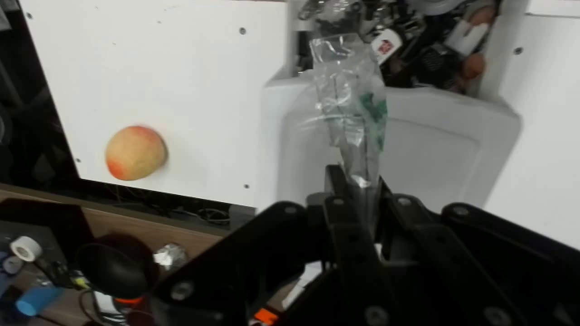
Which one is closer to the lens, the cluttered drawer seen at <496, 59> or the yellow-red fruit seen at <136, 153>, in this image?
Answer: cluttered drawer
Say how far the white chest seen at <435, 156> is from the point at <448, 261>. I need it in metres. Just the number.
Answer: 0.163
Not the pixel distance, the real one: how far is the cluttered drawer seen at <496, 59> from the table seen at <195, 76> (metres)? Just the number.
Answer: 0.349
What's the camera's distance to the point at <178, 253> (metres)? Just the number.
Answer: 0.711
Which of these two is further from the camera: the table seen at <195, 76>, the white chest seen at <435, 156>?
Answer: table
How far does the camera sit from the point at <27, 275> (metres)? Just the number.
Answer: 0.877
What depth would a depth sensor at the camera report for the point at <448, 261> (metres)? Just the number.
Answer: 0.087
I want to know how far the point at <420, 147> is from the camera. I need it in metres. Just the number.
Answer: 0.235
